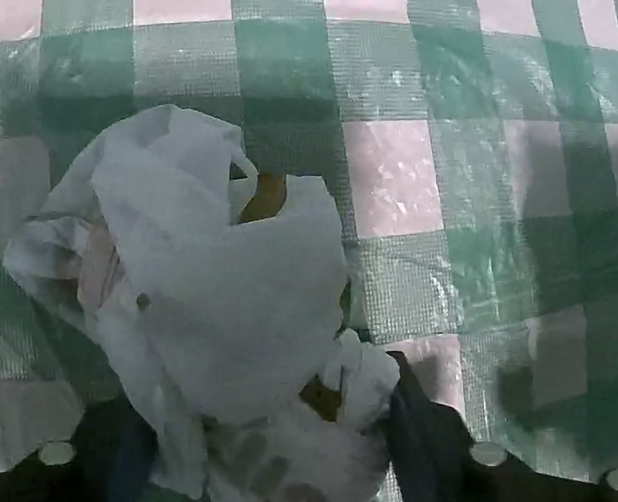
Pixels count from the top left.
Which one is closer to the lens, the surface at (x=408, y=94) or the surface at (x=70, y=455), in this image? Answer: Between the surface at (x=408, y=94) and the surface at (x=70, y=455), the lens is nearest to the surface at (x=70, y=455).
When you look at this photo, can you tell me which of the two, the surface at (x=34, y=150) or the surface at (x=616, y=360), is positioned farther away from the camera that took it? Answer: Looking at the surface at (x=34, y=150) and the surface at (x=616, y=360), the one further back is the surface at (x=616, y=360).
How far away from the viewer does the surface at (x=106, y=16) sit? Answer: In camera coordinates, the surface at (x=106, y=16) has a depth of 12.0 cm.
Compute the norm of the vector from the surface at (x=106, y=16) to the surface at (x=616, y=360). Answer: Taking depth into account, the surface at (x=106, y=16) and the surface at (x=616, y=360) are 22.0 cm apart.
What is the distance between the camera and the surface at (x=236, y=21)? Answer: In camera coordinates, the surface at (x=236, y=21) has a depth of 13.0 cm.
